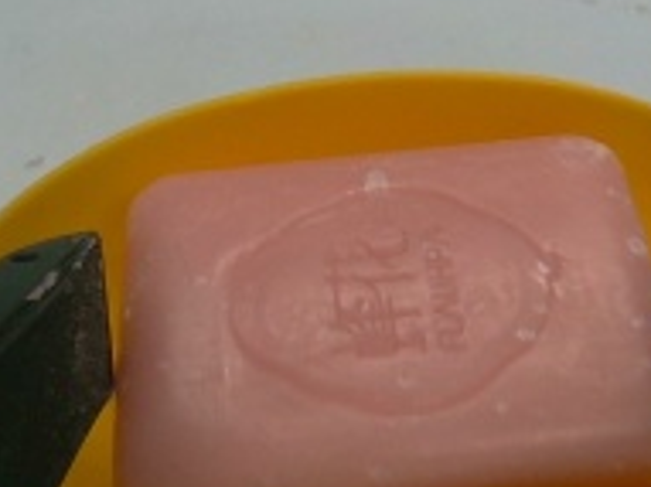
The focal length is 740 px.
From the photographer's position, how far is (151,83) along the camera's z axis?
0.611 feet

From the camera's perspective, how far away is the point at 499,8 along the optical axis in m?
0.195

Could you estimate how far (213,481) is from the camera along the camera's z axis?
0.095 meters

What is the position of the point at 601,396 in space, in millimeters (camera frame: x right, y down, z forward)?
(36, 20, 96)

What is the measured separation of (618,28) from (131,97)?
12.7 centimetres

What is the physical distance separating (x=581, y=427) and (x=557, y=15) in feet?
0.436

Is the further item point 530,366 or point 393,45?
point 393,45

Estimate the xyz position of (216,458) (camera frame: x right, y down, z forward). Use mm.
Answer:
(-14, 27, 95)

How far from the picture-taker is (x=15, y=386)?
7.2 centimetres

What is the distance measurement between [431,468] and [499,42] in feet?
0.425

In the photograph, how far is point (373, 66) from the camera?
0.614 feet

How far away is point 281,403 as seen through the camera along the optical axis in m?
0.089

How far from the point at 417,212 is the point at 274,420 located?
3.2 cm

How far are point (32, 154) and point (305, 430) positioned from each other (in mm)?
115

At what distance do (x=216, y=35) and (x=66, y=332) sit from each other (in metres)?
0.128

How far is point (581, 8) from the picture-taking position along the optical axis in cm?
19.4

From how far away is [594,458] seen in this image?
9.3cm

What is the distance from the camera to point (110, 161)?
11.3 centimetres

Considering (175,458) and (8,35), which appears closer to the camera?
(175,458)

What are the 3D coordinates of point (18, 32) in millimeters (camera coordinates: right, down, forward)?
(-81, -56, 194)
